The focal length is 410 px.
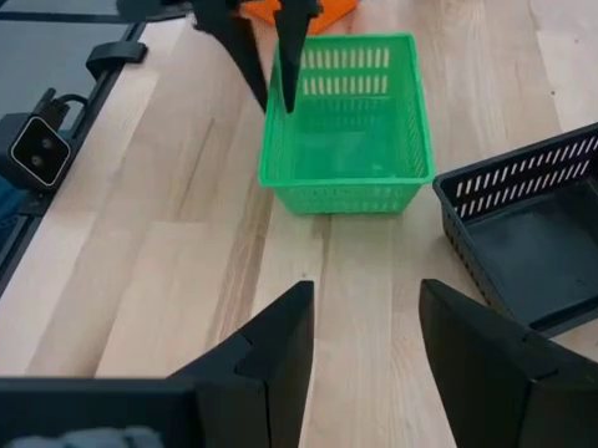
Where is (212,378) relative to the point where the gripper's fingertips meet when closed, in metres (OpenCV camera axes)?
(-0.030, 0.003, -0.050)

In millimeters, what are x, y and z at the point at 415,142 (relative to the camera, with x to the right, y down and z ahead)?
(79, -55, 269)

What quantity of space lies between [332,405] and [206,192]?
0.605 ft

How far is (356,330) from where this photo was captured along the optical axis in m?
0.255

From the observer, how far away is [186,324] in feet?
0.888

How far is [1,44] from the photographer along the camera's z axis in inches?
69.11

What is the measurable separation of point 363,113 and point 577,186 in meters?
0.178

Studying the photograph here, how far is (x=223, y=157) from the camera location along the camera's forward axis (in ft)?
1.123

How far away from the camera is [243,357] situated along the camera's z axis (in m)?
0.065

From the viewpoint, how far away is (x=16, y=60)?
168.3cm

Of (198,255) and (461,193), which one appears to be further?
(198,255)

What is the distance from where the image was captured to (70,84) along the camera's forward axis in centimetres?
157.4

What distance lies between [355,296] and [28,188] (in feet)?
0.873

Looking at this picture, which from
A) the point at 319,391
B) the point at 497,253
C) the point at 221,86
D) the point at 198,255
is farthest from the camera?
the point at 221,86

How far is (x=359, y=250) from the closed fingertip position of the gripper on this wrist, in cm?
17.7

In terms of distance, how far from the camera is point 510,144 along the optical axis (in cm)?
31.7

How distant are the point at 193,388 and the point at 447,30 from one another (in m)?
0.450

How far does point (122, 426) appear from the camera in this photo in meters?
0.037

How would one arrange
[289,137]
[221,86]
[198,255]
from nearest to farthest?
[198,255] < [289,137] < [221,86]

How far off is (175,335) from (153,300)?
3.1 cm

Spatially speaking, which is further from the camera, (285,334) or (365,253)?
(365,253)

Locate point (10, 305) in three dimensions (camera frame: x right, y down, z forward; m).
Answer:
(-0.200, 0.057, 0.293)

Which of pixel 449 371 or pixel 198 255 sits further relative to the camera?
pixel 198 255

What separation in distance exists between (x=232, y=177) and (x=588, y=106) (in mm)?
309

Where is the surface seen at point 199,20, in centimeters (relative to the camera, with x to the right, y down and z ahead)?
(-6.3, -13.1, 26.3)

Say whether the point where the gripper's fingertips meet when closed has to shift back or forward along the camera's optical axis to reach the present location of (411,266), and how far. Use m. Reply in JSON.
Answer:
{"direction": "forward", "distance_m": 0.165}

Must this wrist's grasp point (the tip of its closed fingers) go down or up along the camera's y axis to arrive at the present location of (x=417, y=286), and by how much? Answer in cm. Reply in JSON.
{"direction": "down", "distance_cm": 2.3}
